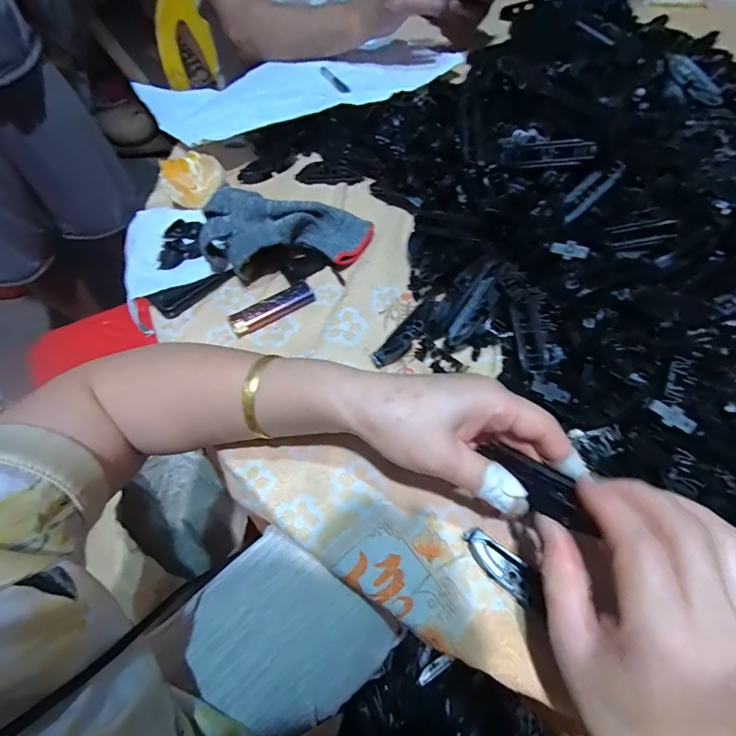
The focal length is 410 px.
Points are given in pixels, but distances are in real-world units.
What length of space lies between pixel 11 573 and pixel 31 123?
1021mm

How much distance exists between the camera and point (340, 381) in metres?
0.236

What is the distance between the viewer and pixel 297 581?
29.3 cm

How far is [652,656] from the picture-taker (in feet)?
0.504

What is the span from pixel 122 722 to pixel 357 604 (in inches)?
5.59

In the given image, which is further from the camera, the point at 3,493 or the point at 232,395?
the point at 232,395

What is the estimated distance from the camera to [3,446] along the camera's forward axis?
0.721ft

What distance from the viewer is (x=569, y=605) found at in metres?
0.189

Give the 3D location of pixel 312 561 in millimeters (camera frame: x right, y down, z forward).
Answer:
(-40, 139, 297)

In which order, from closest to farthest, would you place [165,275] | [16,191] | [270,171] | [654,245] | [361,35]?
[654,245], [165,275], [270,171], [361,35], [16,191]

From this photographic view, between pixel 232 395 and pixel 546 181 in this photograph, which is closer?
pixel 232 395

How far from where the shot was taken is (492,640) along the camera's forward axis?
238 millimetres

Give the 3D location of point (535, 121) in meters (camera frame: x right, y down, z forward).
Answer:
(0.162, -0.237, 0.399)

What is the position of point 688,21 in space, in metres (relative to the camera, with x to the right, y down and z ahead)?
(0.562, -0.608, 0.728)

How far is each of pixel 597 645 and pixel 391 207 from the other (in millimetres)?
422

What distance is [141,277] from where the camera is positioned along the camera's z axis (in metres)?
0.391

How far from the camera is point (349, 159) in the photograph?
481mm

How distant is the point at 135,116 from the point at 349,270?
100.89 inches

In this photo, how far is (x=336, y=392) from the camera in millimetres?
232

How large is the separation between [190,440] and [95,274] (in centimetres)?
139.2

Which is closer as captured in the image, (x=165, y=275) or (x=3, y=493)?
(x=3, y=493)

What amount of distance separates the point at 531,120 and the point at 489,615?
42.9 centimetres

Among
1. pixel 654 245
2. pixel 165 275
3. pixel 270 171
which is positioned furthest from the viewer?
pixel 270 171
